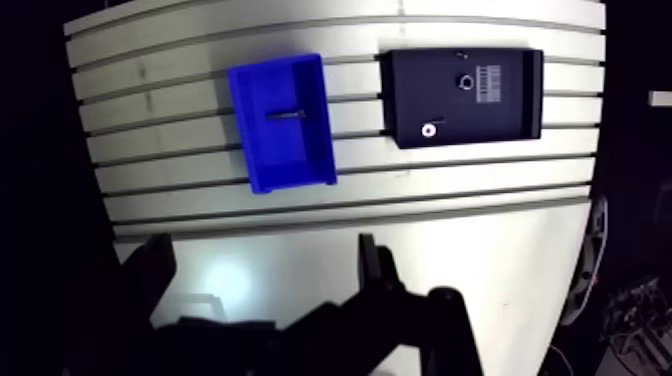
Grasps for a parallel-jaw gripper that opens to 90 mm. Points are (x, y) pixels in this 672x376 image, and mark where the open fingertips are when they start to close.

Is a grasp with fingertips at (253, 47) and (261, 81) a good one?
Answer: Yes

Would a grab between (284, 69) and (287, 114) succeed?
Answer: No

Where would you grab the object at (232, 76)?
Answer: [[305, 130], [348, 129]]

